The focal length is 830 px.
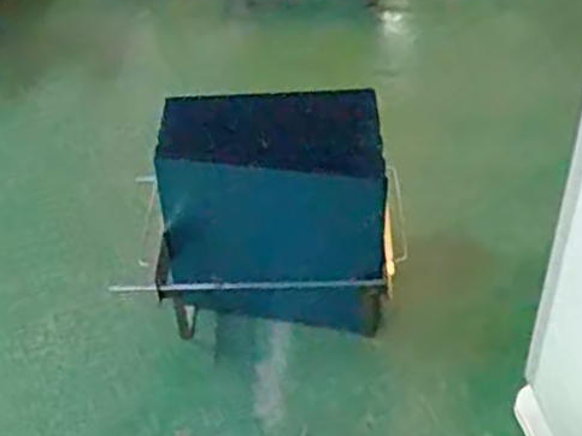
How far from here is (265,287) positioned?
6.063 feet

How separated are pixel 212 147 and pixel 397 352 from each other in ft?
1.987

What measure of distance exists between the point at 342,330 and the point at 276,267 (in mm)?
210

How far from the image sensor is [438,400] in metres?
1.766

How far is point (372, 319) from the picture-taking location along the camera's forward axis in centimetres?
187.6

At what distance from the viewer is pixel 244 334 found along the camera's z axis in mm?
1852

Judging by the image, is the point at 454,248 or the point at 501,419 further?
the point at 454,248

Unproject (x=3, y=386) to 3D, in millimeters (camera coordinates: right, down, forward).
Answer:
(-673, 393, 1916)

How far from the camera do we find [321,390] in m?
1.808

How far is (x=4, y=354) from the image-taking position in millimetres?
1974

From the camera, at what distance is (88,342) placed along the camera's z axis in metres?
1.918

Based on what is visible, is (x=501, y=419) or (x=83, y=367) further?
(x=83, y=367)

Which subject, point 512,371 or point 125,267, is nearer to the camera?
point 512,371

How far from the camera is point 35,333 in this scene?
1.990 metres

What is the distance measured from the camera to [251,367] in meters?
1.826

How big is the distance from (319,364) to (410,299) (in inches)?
10.14

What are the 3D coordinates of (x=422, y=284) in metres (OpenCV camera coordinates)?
(0.298, 0.154, 1.917)

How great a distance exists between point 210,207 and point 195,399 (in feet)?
1.380

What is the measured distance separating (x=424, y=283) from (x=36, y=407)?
0.923 m

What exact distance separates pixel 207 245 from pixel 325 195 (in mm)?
284

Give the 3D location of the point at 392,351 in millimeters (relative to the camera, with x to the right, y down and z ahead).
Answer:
(221, 295, 1850)
